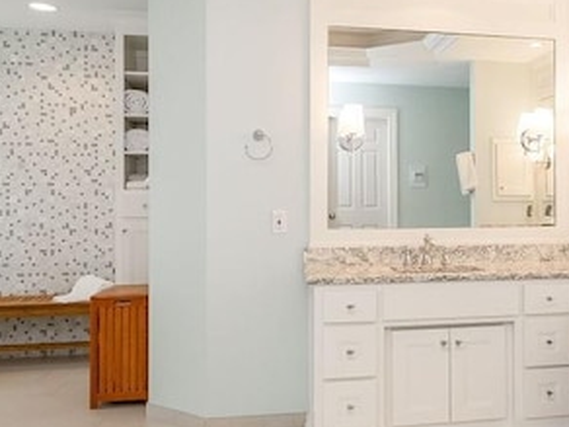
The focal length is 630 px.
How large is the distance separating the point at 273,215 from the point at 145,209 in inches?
57.7

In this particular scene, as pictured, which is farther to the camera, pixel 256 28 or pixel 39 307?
pixel 39 307

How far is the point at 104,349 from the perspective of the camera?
13.4 feet

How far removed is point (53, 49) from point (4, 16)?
0.42m

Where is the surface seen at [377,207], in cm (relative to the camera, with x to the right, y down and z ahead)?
(53, -3, 351)

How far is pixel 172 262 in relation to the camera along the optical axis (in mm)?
3751

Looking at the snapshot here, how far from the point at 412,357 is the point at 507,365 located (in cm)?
49

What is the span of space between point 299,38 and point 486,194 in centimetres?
138

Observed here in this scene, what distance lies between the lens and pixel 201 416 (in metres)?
3.61

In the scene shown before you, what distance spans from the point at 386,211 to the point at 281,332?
883 millimetres

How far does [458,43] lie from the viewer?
3.49 metres

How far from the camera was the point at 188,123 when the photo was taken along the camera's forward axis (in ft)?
12.0

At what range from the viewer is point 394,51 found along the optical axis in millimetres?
3497

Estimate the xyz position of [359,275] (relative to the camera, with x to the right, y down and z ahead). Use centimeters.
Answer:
(36, 29, 294)

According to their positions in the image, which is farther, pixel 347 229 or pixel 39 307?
pixel 39 307

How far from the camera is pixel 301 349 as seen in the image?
3.56 metres

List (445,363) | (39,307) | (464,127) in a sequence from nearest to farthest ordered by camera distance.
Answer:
(445,363)
(464,127)
(39,307)

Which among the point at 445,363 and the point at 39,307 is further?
the point at 39,307

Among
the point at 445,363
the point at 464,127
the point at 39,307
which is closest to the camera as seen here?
the point at 445,363

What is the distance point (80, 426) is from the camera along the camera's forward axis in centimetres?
383

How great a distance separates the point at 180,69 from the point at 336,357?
72.4 inches

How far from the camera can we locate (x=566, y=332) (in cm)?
294

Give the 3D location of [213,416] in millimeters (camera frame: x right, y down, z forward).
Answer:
(-353, 1087, 3573)
